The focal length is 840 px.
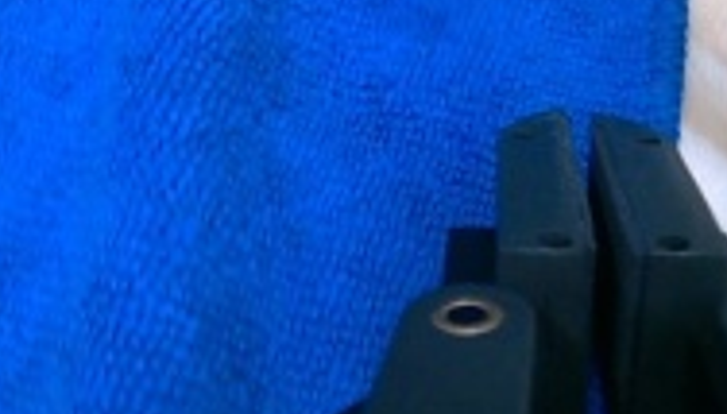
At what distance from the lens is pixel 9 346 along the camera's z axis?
10.2 cm

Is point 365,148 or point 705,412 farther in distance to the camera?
point 365,148

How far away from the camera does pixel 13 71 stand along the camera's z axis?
119 millimetres

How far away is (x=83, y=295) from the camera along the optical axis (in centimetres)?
10.1

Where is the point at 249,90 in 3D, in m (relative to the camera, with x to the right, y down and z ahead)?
(-0.014, -0.015, 0.110)

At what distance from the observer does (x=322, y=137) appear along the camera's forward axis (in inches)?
4.26

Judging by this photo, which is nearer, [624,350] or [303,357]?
[624,350]

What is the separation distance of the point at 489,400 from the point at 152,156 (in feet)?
0.194

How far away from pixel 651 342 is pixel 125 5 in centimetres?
8.4

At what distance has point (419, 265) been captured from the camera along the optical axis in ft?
0.328

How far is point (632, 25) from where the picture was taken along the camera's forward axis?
11.1 centimetres

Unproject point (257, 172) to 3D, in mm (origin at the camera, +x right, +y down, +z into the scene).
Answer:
(-12, -4, 105)

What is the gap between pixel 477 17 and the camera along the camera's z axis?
0.117m

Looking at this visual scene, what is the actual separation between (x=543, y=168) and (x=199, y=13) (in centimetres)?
5.3

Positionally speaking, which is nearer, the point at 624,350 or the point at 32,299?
the point at 624,350

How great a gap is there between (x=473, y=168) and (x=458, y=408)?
0.160 ft

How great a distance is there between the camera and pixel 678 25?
0.367 feet

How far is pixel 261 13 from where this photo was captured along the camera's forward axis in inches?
4.58

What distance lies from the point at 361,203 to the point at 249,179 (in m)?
0.014

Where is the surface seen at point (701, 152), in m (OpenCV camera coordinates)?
(0.048, -0.008, 0.114)
